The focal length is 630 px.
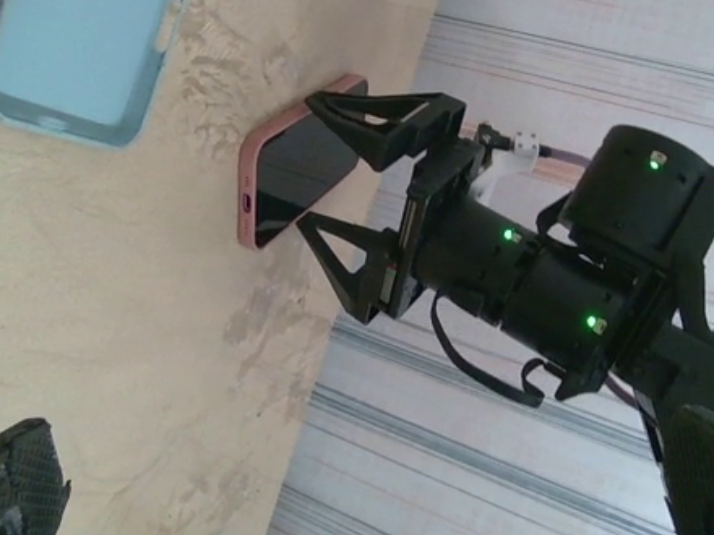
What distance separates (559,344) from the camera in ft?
1.06

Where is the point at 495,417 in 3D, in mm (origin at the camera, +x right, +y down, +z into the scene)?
(136, 146, 632)

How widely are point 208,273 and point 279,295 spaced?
0.361ft

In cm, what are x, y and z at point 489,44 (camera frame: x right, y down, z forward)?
(13.3, -22.5, 62.4)

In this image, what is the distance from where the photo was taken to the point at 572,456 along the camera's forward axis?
0.61 meters

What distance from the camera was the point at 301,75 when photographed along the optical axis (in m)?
0.37

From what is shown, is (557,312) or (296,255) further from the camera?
(296,255)

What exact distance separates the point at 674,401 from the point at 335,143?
25.3cm

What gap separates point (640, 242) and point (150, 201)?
9.20 inches

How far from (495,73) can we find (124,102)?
467 mm

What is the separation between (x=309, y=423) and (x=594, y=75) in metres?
0.46

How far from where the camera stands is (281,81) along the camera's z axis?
350 millimetres

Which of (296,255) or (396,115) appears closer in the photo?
(396,115)

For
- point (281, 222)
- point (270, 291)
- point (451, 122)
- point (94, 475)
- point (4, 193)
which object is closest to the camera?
point (4, 193)

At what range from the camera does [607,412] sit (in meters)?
0.60

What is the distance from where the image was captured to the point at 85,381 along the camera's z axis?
27.9 centimetres

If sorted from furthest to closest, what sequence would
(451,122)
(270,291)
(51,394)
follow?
(270,291) > (451,122) > (51,394)

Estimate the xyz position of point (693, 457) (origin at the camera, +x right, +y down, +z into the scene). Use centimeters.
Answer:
(4.7, 2.6, 8.9)

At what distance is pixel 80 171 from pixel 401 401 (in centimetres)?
48.2

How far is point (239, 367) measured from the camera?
0.43 metres

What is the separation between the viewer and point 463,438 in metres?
0.64

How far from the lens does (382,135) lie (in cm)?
33.3

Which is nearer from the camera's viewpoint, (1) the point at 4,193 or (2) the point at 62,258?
(1) the point at 4,193
